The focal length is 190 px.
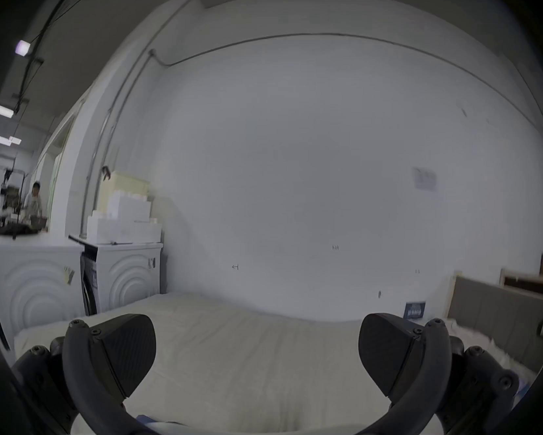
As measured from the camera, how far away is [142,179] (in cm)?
151.5

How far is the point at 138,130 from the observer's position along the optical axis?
164.3 centimetres

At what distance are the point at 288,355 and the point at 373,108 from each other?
1.639m

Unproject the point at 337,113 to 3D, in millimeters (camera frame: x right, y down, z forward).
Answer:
(496, -758, 1178)

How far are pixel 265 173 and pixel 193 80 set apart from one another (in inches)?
58.53

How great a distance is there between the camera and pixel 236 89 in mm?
1392

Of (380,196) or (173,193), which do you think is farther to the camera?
(173,193)

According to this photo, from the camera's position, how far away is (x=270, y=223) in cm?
119.5

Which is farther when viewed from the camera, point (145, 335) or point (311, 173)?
point (311, 173)

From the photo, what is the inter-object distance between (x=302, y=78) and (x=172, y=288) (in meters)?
2.065

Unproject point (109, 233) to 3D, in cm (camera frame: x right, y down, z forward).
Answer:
(-94.3, 8.7, 80.3)

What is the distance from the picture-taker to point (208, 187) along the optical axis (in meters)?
1.324

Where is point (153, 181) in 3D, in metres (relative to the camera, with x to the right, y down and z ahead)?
(-1.080, -0.343, 1.470)

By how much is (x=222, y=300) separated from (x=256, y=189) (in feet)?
2.676

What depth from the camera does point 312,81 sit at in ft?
4.106

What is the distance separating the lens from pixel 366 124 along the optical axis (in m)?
1.126

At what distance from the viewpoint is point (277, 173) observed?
48.10 inches

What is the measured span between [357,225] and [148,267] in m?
1.430

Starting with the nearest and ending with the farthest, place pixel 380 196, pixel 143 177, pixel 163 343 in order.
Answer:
pixel 163 343 → pixel 380 196 → pixel 143 177

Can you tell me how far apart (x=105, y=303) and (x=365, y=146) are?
1911mm

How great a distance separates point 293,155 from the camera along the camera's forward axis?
121.3 cm

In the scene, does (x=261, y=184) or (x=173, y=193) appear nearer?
(x=261, y=184)

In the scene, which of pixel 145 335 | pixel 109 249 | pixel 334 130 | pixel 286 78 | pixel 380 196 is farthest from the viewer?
pixel 286 78
